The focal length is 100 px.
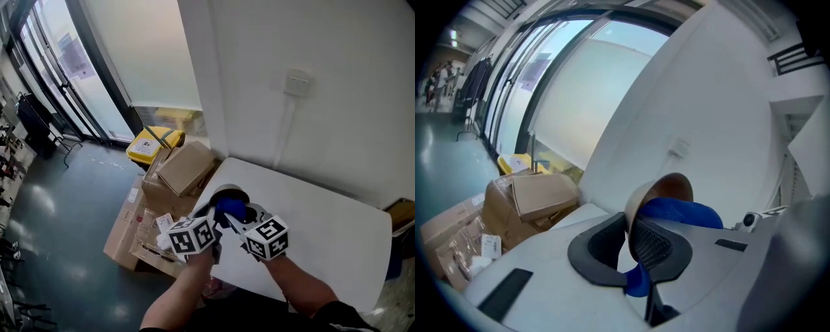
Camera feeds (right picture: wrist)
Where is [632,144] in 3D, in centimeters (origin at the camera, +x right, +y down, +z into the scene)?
(4.0, -10.0, 46.4)

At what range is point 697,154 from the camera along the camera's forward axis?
0.458 meters

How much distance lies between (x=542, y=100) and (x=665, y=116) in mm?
1196

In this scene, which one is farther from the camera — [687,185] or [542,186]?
[542,186]

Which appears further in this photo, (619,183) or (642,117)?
(619,183)

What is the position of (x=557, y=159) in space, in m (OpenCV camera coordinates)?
(-0.674, -0.064, 0.867)

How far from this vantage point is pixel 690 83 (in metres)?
0.377

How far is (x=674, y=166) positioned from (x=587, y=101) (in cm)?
84.7

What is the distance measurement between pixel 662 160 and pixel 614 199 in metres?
0.331

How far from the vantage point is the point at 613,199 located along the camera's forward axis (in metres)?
0.526

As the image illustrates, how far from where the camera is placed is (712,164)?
46.4cm

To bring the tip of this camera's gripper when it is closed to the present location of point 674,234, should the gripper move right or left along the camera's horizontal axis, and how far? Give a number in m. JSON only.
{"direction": "right", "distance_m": 0.028}

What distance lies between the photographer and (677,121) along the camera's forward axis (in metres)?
0.432

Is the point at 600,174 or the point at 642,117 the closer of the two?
the point at 642,117

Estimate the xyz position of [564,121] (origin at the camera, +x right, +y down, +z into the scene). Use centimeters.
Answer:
(-56.3, -40.5, 78.8)

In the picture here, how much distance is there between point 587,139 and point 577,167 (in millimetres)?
277

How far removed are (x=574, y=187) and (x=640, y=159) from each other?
0.365m

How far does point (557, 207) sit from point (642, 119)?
546mm

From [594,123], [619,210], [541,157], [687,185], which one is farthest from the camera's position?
[541,157]

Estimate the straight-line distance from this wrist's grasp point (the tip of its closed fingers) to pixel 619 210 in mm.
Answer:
476

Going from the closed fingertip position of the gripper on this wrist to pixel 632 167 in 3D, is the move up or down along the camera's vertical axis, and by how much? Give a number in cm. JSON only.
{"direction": "up", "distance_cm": 4.3}

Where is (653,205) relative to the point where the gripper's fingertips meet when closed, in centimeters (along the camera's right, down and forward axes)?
(2.6, -0.5, 0.0)

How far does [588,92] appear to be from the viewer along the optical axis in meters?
0.723

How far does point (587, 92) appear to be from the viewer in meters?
0.723

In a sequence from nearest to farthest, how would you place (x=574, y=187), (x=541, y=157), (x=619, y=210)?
(x=574, y=187), (x=619, y=210), (x=541, y=157)

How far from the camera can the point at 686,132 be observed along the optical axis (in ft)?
1.443

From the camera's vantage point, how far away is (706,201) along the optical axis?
20.09 inches
